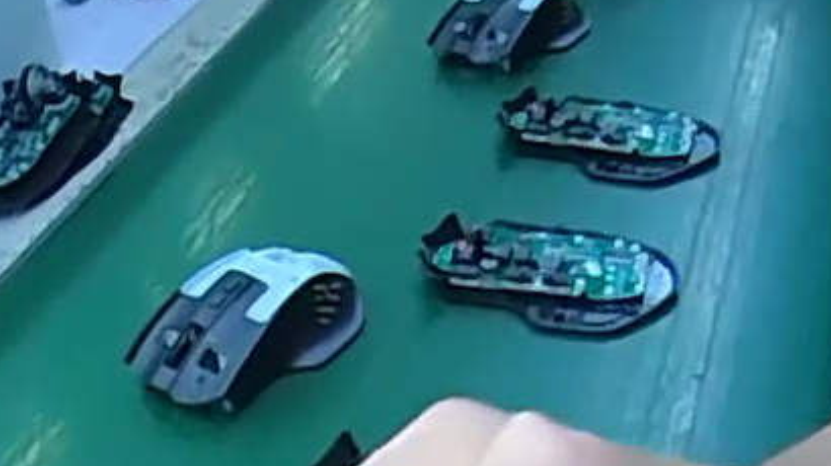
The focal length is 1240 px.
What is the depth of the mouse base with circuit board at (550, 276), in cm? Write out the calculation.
Edges: (420, 261), (678, 294)
Physical size ≈ 12.1 cm
Size in the image = sqrt((678 - 420)^2 + (294 - 261)^2) = 260 px
Distance from the camera = focal length * physical size / size in the image = 1240 * 12.1 / 260 = 57.7 cm
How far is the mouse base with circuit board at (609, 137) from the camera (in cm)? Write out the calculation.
Edges: (500, 126), (721, 155)
Physical size ≈ 12.1 cm
Size in the image = sqrt((721 - 500)^2 + (155 - 126)^2) = 223 px
Distance from the camera = focal length * physical size / size in the image = 1240 * 12.1 / 223 = 67.3 cm
